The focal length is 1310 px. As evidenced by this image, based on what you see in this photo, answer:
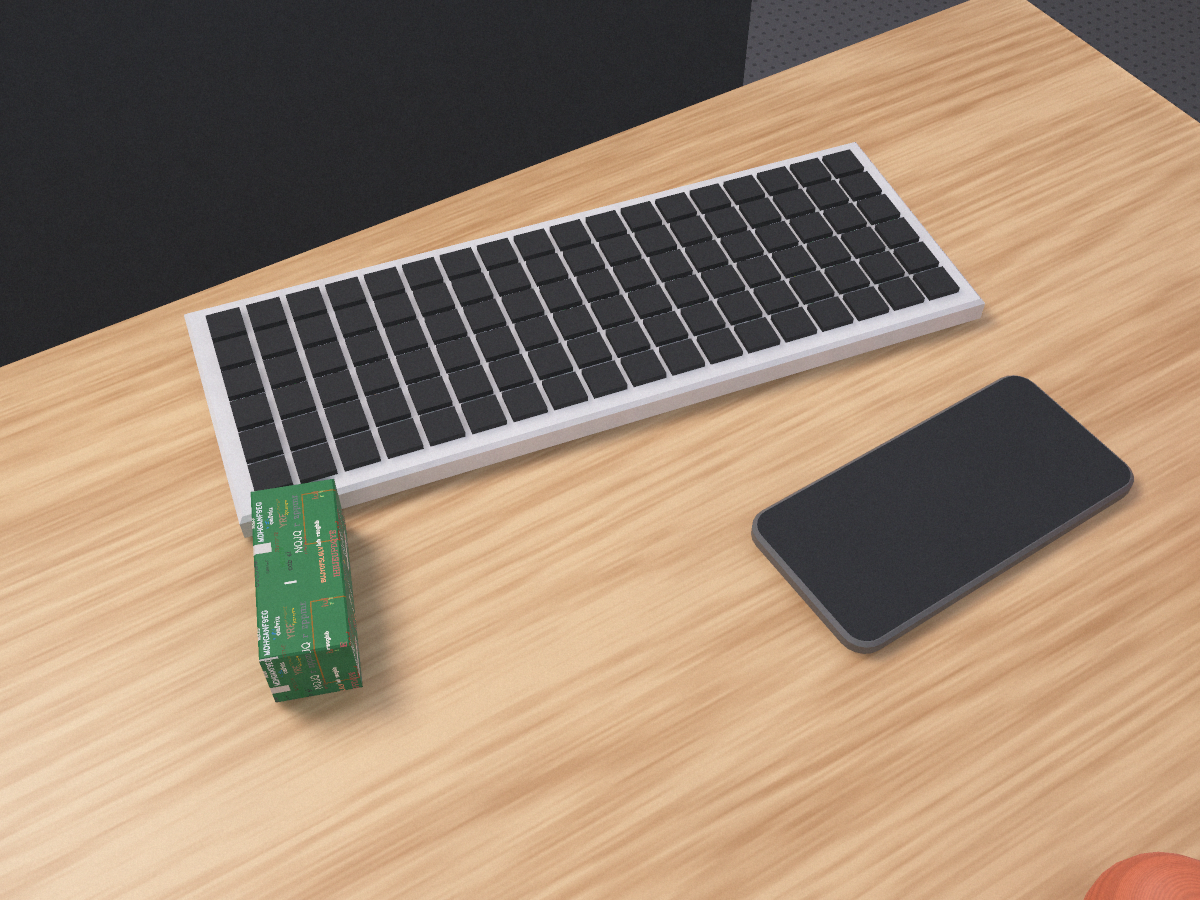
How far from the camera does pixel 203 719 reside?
0.50m

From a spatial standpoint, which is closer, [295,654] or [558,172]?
[295,654]

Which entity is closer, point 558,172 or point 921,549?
point 921,549

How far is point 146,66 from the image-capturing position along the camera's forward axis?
841 millimetres

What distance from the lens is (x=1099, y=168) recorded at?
706mm

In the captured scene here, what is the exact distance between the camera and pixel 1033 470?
0.57m

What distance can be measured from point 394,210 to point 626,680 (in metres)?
0.62

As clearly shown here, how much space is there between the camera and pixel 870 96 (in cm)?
74.4

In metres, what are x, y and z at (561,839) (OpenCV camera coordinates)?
(-0.014, 0.140, 0.472)

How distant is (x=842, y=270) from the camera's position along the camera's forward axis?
631 millimetres

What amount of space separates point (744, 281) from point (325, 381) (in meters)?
0.20

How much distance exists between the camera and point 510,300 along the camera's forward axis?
61.8 centimetres

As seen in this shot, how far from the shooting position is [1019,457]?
57.1cm

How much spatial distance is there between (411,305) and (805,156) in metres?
0.23

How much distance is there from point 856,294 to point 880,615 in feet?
0.56

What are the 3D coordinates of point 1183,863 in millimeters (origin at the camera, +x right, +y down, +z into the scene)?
(185, 131, 416)

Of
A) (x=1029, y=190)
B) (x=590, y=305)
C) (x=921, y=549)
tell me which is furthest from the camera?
(x=1029, y=190)
